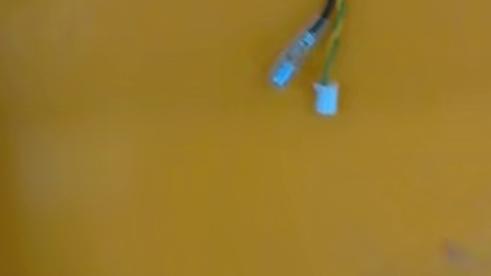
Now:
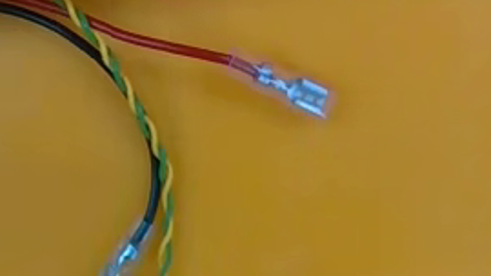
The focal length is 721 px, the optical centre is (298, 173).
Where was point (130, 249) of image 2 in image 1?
[308, 37]
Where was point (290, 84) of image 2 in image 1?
out of view
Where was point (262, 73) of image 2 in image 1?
out of view
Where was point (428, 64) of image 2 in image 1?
out of view
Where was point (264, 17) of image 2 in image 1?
out of view
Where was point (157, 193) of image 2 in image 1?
out of view
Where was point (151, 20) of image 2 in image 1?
out of view
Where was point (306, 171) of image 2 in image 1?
out of view
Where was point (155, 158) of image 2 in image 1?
out of view
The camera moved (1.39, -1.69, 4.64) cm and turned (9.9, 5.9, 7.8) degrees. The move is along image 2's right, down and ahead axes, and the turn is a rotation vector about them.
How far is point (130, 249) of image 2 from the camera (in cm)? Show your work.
Same point in image 1: (308, 37)
Lens distortion: small
Corrected for the turn = (308, 37) rotated by (-9.9, -5.9, -7.8) degrees = (224, 167)
Shift in x = 224 − 130 = 94 px
Pixels from centre = 224 − 298 = -74 px
Depth = (focal length × move right − pixels from centre × move ahead) / shift = (721 × 1.39 − (-74) × 4.64) / 94 = (1002.19 − (-343.36)) / 94 = 1345.55 / 94 = 14.3 cm
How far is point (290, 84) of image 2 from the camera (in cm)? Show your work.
Same point in image 1: out of view, so can't triangulate
Estimated depth ≈ 13.8 cm
